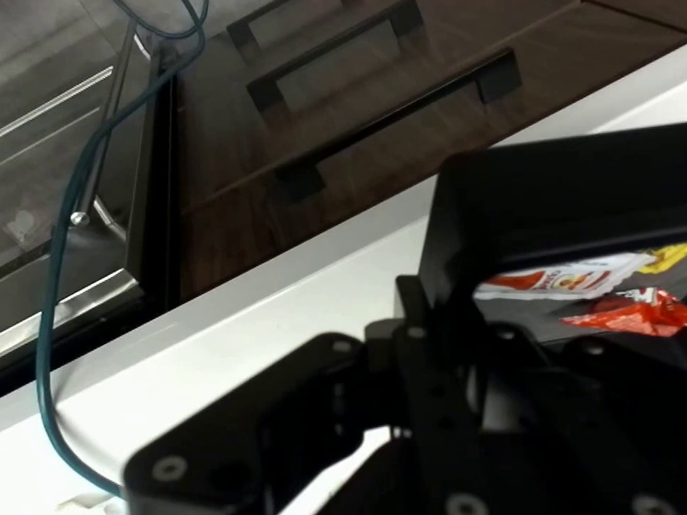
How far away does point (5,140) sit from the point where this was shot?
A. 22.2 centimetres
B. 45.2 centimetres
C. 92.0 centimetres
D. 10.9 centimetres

C. 92.0 centimetres

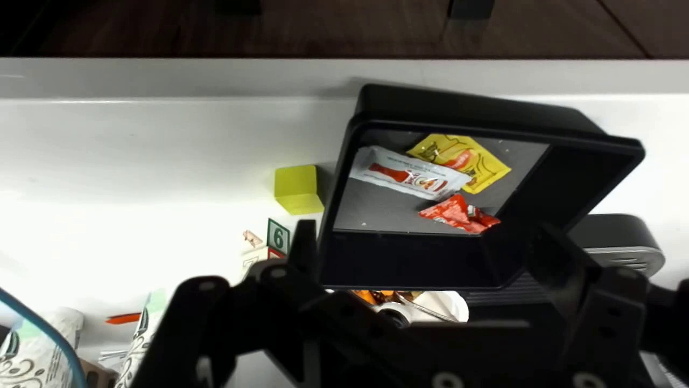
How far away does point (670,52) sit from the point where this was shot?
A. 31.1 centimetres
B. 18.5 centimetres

A. 31.1 centimetres

